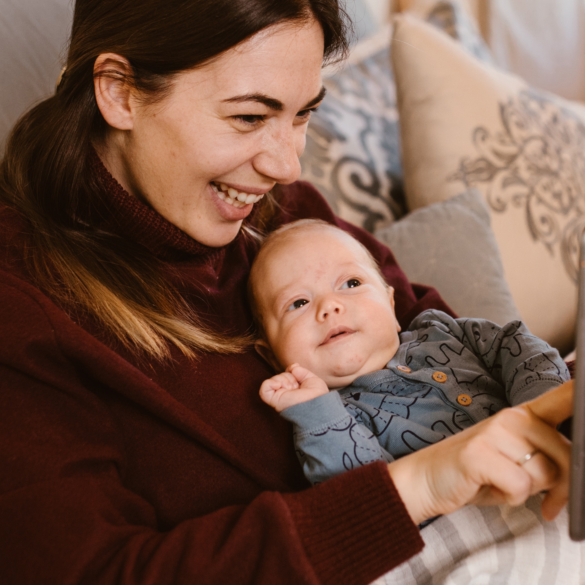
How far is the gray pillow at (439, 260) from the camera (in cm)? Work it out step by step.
Endpoints: (453, 196), (504, 324)
Real span ~ 18.5 cm
Span in the image = sqrt((504 - 453)**2 + (324 - 196)**2) = 138 px
Focal length ~ 980 px
Distance from the camera = focal length * real span / span in the image = 980 * 18.5 / 138 = 131.4 cm
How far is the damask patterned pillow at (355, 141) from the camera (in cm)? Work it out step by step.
Endpoints: (357, 43), (374, 230)
Real span ~ 28.6 cm
Span in the image = sqrt((374 - 357)**2 + (230 - 43)**2) = 188 px
Distance from the camera = focal length * real span / span in the image = 980 * 28.6 / 188 = 149.1 cm
